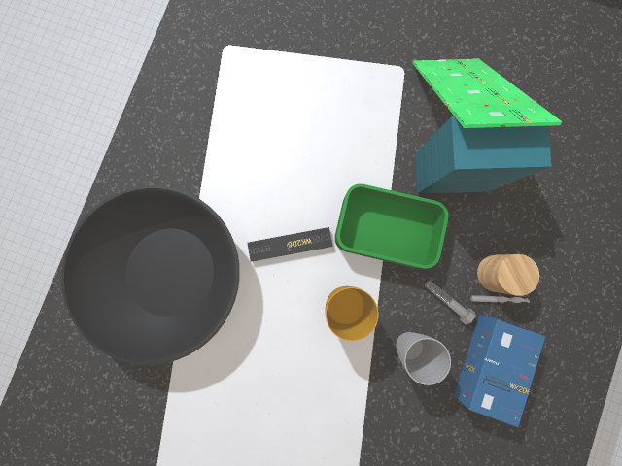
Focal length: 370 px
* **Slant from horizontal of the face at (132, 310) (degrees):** 40
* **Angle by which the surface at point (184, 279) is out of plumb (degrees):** 90
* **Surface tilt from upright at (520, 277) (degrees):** 90
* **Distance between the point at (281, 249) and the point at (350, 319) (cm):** 13.5
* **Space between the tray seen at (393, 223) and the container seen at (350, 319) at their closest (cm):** 4.3
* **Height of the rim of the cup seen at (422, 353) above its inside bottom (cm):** 7.8
